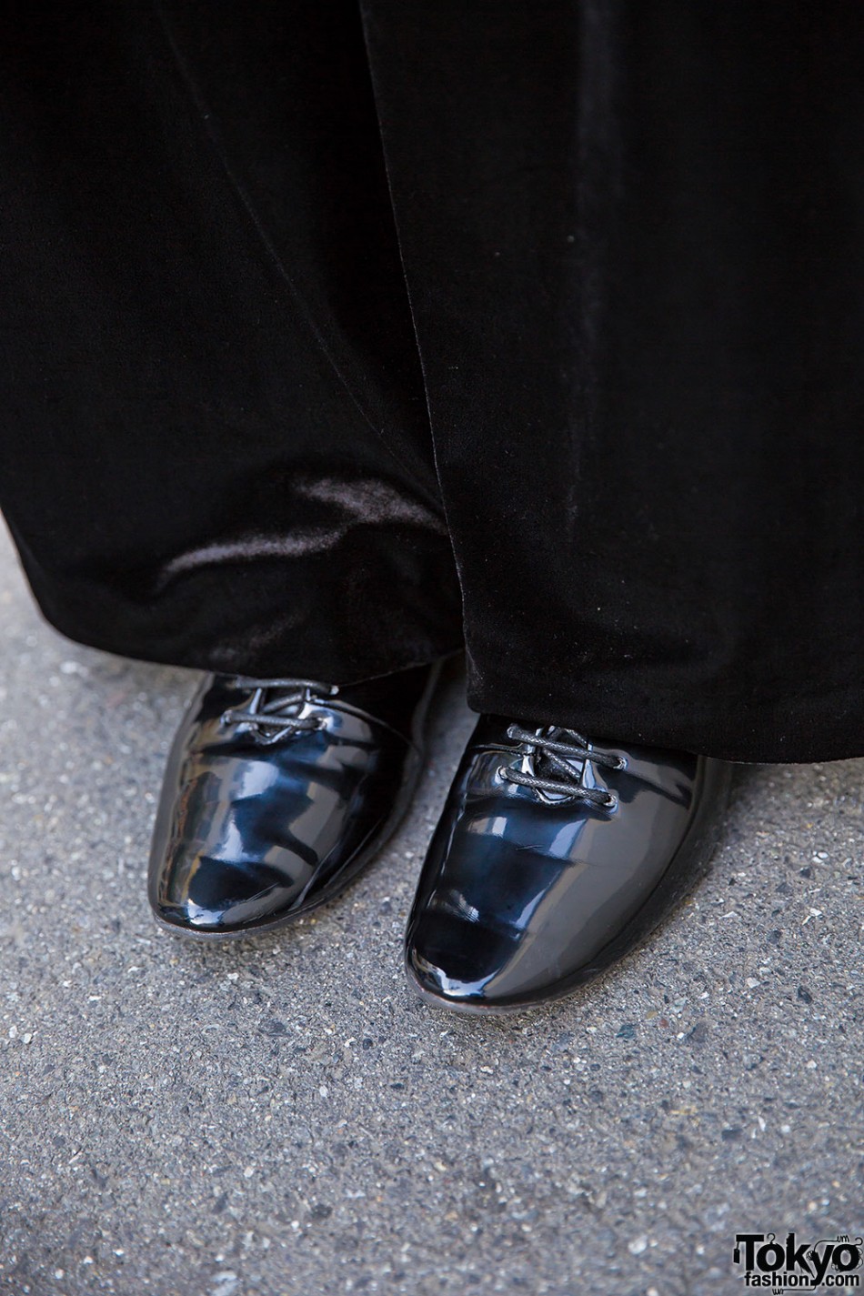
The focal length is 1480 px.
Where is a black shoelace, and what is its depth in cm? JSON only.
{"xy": [560, 766], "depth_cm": 53.8}
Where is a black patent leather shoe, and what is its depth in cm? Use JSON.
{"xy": [553, 863], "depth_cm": 52.2}
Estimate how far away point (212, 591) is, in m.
0.59
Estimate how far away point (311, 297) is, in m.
0.51
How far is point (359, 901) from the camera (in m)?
0.58
